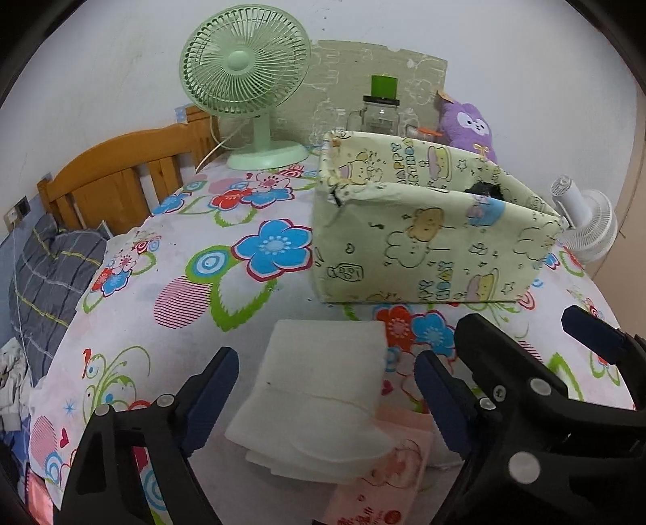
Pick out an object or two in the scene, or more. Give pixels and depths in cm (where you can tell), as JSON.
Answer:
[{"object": "wooden headboard", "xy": [121, 174]}, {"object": "green desk fan", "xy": [246, 85], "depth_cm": 27.9}, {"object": "pink tissue pack", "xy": [388, 485], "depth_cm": 8.8}, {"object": "pale green cartoon-print fabric box", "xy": [428, 238], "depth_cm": 14.1}]

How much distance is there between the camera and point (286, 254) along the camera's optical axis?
0.23 m

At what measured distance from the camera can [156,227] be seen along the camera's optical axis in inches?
10.84

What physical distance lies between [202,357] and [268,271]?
0.10 m

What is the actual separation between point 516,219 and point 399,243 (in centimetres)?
8.6

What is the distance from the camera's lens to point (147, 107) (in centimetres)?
41.6

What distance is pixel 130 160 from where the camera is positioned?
1.614ft

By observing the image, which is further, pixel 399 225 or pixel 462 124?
pixel 462 124

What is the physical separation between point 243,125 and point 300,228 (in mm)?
442

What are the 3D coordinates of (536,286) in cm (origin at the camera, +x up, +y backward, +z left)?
(-0.5, -20.8, -24.1)

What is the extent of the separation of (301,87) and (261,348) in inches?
22.78

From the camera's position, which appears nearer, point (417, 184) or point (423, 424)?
point (423, 424)

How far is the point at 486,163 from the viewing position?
0.22 meters

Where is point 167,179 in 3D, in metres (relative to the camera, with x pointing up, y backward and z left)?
(0.291, -0.557, 0.450)

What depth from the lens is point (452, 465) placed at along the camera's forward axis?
102mm

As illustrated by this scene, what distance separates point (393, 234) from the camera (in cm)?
13.7

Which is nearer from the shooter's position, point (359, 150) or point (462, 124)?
point (359, 150)

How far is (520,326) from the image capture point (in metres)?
0.17
